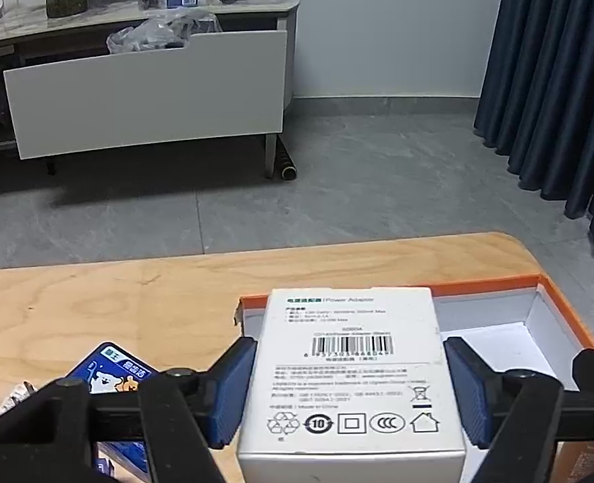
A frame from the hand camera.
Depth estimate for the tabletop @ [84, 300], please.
39.1 cm
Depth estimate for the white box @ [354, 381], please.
12.8 cm
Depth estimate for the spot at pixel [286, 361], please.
13.7 cm
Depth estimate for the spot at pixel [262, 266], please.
43.4 cm
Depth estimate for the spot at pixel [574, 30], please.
103.9 cm
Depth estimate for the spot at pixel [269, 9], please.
104.5 cm
